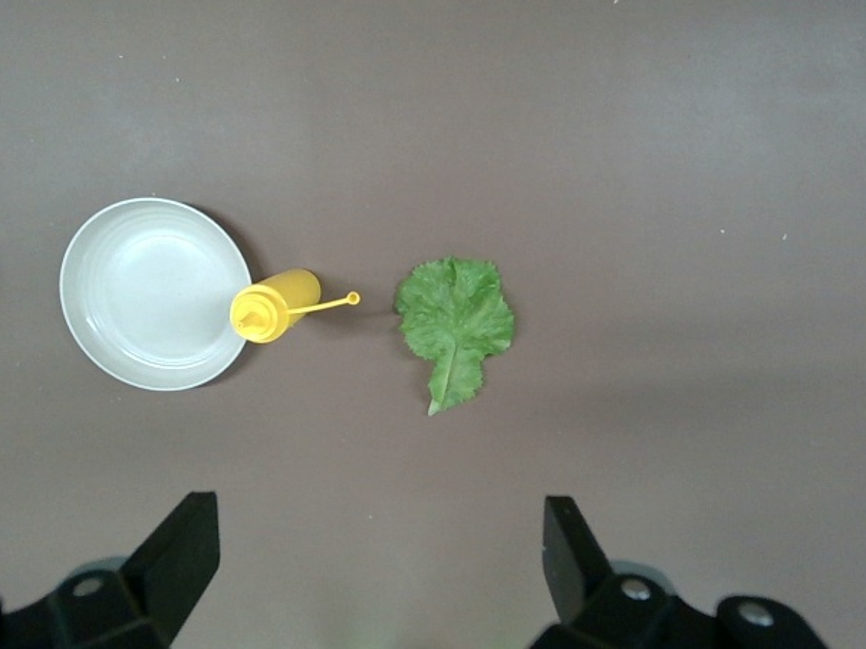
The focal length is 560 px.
> Which way, right or left in the camera's view, would the yellow squeeze bottle at <270, 305> move if kicked on the side turned toward the green lettuce leaf?
left
> If the yellow squeeze bottle at <270, 305> is going to bump into the green lettuce leaf by moving sideways, it has to move which way in the picture, left or right?
right
